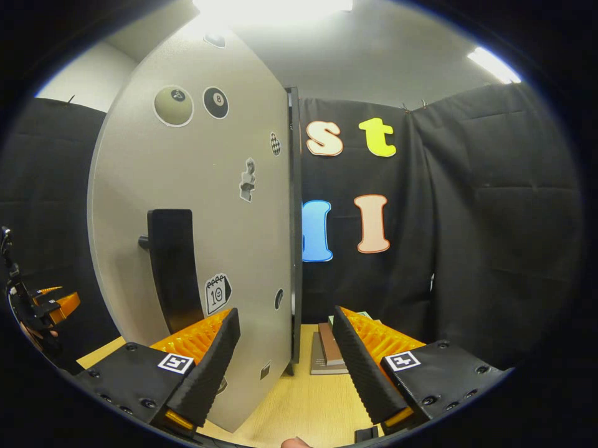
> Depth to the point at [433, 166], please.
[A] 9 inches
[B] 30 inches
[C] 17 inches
B
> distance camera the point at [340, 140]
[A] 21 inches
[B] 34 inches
B
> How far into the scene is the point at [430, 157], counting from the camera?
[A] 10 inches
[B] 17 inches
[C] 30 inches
C
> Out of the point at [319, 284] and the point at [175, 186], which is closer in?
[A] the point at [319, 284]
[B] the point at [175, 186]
B
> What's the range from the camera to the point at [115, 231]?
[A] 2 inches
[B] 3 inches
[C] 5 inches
B
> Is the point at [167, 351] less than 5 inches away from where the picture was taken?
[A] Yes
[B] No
A
